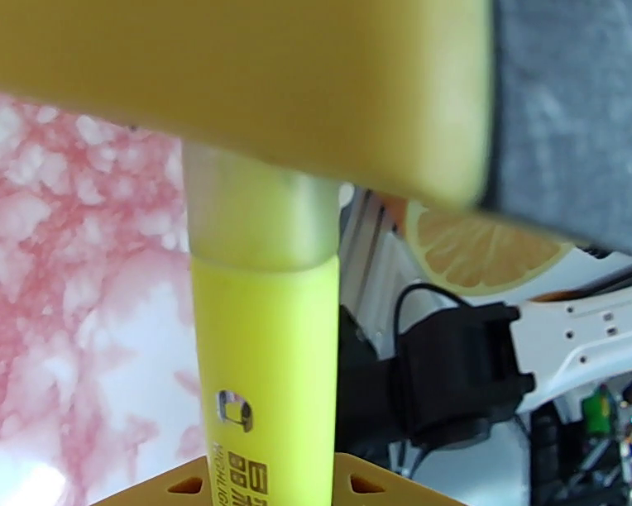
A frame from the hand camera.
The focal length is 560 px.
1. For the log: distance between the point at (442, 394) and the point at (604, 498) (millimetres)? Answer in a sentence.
My estimate is 3189 millimeters.
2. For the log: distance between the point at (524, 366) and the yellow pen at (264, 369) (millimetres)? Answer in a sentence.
My estimate is 308 millimeters.
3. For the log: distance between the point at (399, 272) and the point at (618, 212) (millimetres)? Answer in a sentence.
My estimate is 612 millimeters.
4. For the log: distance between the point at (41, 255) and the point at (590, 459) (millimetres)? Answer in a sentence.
My estimate is 3399 millimeters.
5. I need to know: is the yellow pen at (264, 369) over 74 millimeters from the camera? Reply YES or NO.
NO
